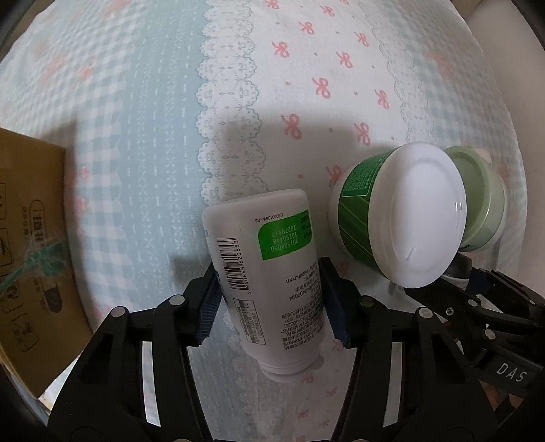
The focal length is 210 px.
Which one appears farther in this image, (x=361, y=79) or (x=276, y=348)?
(x=361, y=79)

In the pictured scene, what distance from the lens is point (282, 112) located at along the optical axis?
0.117 meters

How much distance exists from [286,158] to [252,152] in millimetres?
20

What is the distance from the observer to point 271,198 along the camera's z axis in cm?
8.0

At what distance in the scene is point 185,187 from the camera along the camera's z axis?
114 mm

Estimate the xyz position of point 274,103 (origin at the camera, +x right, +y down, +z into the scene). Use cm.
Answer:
(0.1, -6.5, 11.6)

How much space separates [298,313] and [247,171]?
0.080m

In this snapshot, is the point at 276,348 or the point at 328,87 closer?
the point at 276,348

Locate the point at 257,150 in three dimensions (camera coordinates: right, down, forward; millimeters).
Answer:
(-9, -34, 117)

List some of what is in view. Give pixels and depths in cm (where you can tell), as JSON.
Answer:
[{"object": "white bottle", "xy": [268, 272], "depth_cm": 8.1}, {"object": "green-labelled tub", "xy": [398, 217], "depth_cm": 6.4}, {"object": "cardboard box", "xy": [27, 252]}, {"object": "bed", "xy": [143, 112], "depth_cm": 10.8}]

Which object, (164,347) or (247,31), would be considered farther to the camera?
(247,31)

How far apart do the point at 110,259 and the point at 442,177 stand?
0.632 ft

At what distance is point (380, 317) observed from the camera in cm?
6.4

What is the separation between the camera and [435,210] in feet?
0.207

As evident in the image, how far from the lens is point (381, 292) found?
13.0 cm

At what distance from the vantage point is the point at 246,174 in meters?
0.117

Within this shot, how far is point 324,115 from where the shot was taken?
120mm

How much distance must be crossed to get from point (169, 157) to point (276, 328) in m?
0.110
